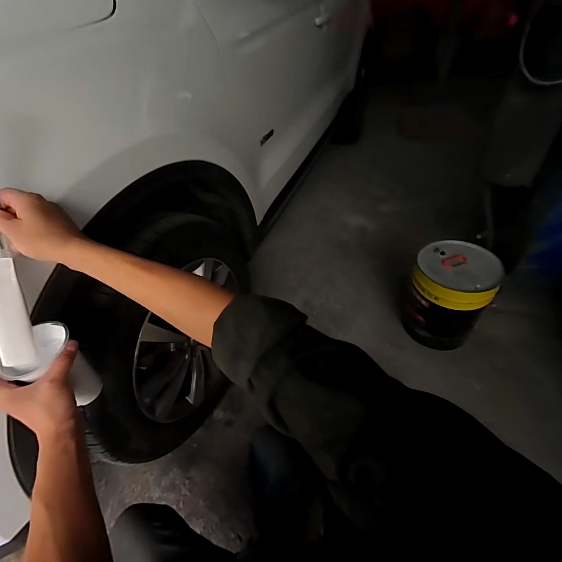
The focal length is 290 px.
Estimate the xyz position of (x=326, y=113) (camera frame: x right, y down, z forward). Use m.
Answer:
(0.246, -0.910, 1.594)

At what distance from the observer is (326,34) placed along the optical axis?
130.0cm

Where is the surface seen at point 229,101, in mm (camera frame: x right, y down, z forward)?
(-150, -523, 854)

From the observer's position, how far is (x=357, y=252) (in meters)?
1.604

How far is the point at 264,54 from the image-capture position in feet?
3.088

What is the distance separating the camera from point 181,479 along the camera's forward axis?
91.2cm

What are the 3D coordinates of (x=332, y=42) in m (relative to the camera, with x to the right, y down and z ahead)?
(0.238, -1.110, 1.367)

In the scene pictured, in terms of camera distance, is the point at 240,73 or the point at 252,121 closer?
the point at 240,73

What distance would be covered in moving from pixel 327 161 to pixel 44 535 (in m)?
2.049

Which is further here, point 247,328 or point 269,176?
point 269,176

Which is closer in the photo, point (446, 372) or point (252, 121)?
point (252, 121)

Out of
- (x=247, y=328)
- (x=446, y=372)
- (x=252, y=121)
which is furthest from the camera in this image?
(x=446, y=372)

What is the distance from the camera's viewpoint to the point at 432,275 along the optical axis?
38.60 inches

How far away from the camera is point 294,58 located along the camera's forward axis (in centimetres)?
111.0

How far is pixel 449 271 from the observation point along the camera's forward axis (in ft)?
3.109

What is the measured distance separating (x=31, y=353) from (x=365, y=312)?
43.66 inches

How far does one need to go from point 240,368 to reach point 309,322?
1.015 metres

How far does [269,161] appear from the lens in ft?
3.570

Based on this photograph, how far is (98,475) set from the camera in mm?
925

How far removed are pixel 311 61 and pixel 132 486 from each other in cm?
171.4

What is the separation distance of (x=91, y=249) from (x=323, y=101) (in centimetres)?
150.2

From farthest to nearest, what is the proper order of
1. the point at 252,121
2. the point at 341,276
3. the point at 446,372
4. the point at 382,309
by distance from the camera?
the point at 341,276 → the point at 382,309 → the point at 446,372 → the point at 252,121

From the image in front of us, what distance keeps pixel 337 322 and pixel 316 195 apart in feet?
3.317
